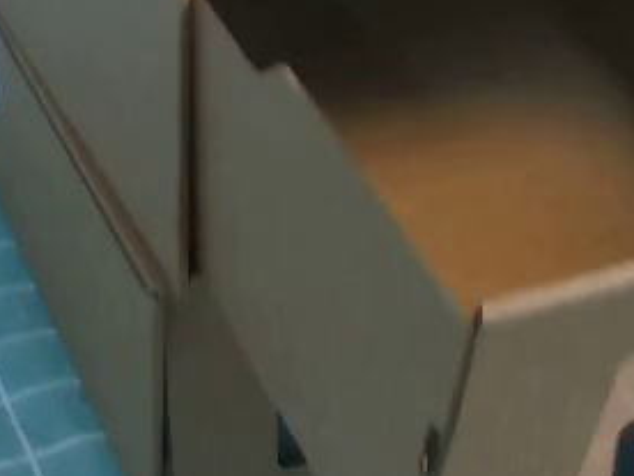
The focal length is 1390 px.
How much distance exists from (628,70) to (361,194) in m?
0.28

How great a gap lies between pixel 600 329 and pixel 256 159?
0.382 feet

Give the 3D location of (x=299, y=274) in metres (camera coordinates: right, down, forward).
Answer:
(-0.005, 0.011, 0.397)

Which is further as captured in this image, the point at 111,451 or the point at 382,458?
the point at 111,451

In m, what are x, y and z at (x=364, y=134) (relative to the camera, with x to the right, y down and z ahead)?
(0.019, -0.042, 0.563)

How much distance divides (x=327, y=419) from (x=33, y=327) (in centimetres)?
30.8

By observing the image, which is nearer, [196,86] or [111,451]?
[196,86]

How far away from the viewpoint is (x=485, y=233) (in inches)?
20.84

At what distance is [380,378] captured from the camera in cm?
36.6

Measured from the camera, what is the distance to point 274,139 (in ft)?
1.27

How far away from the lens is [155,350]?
504mm

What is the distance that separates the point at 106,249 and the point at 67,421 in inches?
4.98

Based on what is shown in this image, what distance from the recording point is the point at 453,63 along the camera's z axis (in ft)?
1.96

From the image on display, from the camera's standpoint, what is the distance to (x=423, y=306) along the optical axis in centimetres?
33.3

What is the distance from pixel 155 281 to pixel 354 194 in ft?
0.52

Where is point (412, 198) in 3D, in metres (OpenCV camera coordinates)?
(0.036, -0.015, 0.540)

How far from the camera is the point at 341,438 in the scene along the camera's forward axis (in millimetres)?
402

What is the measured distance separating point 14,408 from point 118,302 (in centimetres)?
12.6

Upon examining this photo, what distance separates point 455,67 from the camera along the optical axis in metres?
0.60

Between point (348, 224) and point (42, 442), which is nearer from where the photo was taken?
point (348, 224)

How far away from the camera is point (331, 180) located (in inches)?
14.20
